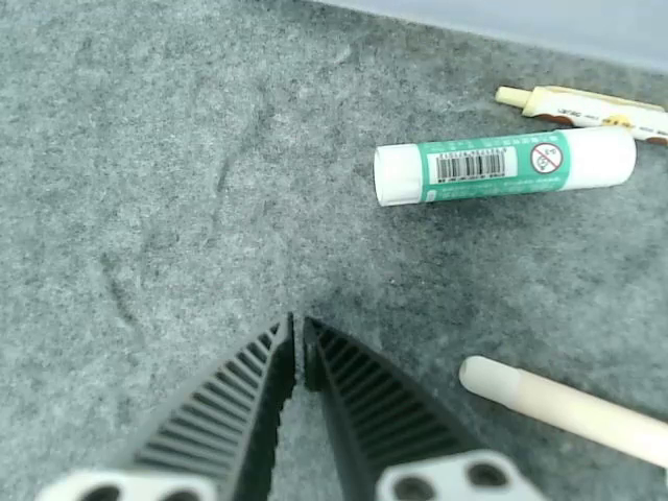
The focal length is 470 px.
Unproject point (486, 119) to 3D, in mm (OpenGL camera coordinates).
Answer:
(57, 48, -174)

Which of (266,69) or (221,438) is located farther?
(266,69)

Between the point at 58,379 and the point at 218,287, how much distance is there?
0.192 feet

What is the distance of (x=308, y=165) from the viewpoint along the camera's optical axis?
0.17 m

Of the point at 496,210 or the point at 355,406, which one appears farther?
the point at 496,210

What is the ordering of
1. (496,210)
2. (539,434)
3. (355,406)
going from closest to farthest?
(355,406)
(539,434)
(496,210)

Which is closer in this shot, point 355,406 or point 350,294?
point 355,406

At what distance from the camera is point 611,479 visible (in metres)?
0.14

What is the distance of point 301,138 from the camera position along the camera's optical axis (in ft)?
0.57

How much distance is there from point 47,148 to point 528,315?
0.18m

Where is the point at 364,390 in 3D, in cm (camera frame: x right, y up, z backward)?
(0.7, -3.0, -10.0)

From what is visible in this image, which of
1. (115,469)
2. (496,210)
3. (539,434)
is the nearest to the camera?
(115,469)

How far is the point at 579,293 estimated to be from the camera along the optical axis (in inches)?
6.14

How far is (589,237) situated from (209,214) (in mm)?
131

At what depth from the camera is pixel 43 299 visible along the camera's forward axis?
161 millimetres

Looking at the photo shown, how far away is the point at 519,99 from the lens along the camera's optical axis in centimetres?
16.9

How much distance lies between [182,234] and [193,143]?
0.115ft

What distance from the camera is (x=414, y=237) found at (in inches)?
6.41

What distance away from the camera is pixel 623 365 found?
0.490ft

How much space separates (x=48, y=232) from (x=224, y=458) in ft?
0.42

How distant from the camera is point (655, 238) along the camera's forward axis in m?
0.16

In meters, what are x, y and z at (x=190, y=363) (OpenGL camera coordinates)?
(-0.046, -0.037, -0.154)
